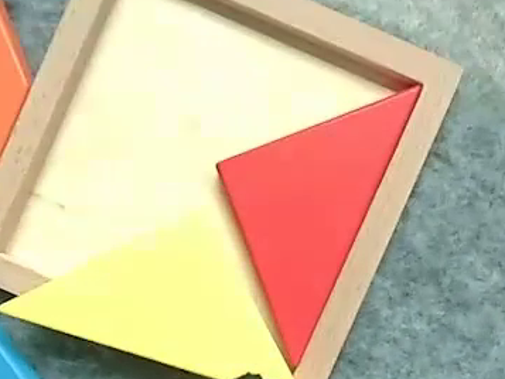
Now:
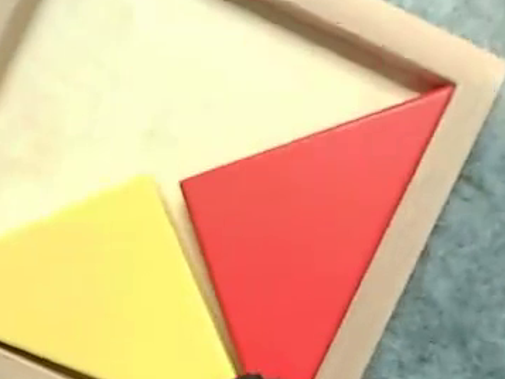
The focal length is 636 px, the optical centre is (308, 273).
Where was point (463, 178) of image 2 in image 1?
[432, 154]
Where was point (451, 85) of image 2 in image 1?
[419, 85]
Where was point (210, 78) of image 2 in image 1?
[235, 84]
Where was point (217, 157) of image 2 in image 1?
[243, 144]
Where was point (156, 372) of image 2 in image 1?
[202, 308]
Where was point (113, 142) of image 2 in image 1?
[163, 135]
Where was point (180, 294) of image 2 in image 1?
[219, 248]
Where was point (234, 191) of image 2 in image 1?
[257, 169]
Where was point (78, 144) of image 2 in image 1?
[137, 138]
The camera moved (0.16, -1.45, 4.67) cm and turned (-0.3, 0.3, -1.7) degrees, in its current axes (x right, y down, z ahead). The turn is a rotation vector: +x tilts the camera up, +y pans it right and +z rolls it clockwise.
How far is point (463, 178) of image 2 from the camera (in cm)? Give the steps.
In image 1: (432, 154)
Lens distortion: small
Corrected for the turn = (432, 154) rotated by (0.3, -0.3, 1.7) degrees = (432, 154)
Disparity in x = 432 - 463 = -31 px
Pixels from centre = 432 - 308 = 124 px
Depth = (focal length * move right - pixels from centre * move ahead) / disparity = (636 * 0.16 - 124 * 4.67) / (-31) = (101.76 - 579.08) / (-31) = -477.32 / (-31) = 15.4 cm
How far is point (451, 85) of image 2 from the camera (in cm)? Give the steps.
In image 1: (419, 85)
Lens distortion: small
Corrected for the turn = (419, 85) rotated by (0.3, -0.3, 1.7) degrees = (421, 85)
Disparity in x = 421 - 451 = -30 px
Pixels from centre = 421 - 308 = 113 px
Depth = (focal length * move right - pixels from centre * move ahead) / disparity = (636 * 0.16 - 113 * 4.67) / (-30) = (101.76 - 527.71) / (-30) = -425.95 / (-30) = 14.2 cm
